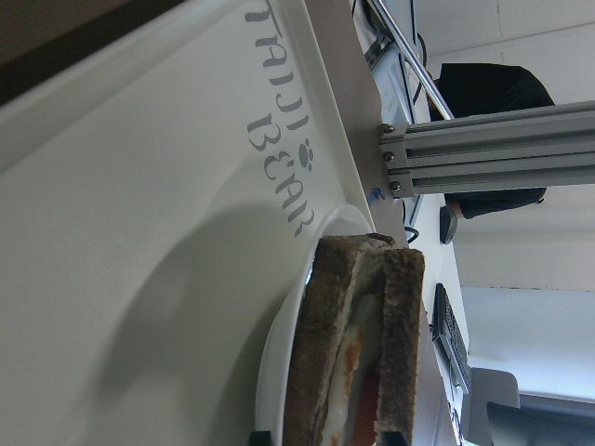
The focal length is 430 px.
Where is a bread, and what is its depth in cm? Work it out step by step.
Position in the image: (364, 287)
Edges: (295, 337), (415, 345)
Apparent size = √((415 − 295)² + (345 − 337)²) = 120 px
Real size ≈ 5.1 cm
Distance = focal length × real size ÷ apparent size = 430 × 5.1 ÷ 120 = 18.3 cm
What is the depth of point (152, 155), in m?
0.165
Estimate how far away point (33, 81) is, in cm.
12.7
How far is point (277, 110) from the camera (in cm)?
24.7
